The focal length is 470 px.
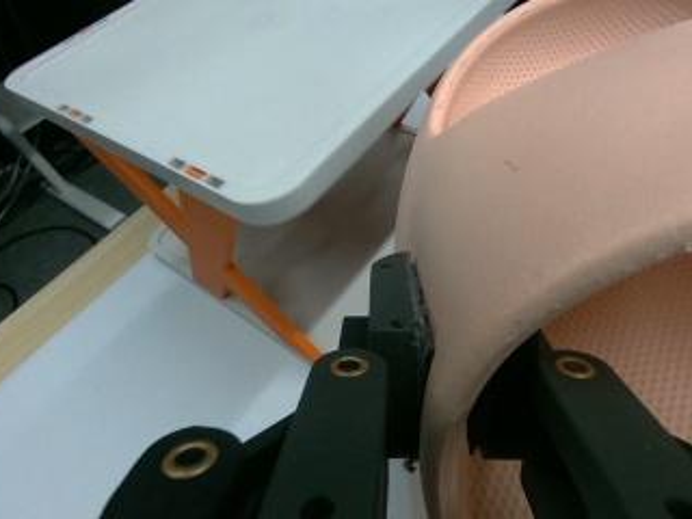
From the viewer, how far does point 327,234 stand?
0.396m

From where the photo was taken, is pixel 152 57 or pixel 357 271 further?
pixel 357 271

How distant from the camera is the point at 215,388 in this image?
340 mm

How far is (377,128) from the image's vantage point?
205 mm

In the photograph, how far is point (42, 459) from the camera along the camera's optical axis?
0.340 meters

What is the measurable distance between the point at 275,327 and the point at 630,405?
0.889 ft

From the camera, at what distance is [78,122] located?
25.7 cm

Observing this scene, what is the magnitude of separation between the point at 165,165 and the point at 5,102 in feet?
5.576

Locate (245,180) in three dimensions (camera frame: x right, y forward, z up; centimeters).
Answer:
(-4.0, 19.6, 3.2)

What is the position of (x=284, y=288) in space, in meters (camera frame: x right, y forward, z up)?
(-0.047, 0.370, -0.023)

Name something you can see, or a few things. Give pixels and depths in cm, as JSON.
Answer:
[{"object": "slipper strap", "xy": [628, 206], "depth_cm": 5.9}]

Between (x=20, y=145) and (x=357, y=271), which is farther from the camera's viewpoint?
(x=20, y=145)

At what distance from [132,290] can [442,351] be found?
398 millimetres

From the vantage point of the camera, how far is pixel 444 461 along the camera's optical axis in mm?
76

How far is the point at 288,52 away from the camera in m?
0.262

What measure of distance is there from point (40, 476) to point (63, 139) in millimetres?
2036

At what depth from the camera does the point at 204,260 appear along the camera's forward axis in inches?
12.05

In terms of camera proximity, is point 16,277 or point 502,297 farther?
point 16,277
